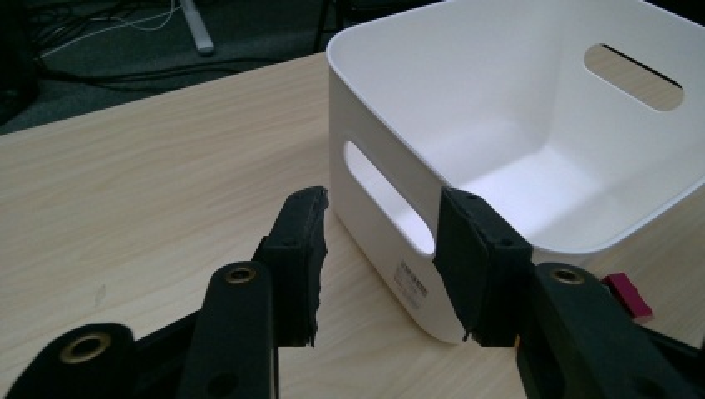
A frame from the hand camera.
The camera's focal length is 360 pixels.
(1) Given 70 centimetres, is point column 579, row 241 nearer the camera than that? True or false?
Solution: true
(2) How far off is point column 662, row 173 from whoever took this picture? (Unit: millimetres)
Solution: 291 millimetres, roughly.
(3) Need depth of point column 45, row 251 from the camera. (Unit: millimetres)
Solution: Point column 45, row 251 sits about 279 millimetres away.
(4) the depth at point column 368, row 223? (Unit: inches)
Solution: Estimated at 9.7 inches.
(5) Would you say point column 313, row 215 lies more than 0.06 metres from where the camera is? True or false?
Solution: true
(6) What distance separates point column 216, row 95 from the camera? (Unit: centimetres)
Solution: About 40.3 centimetres.
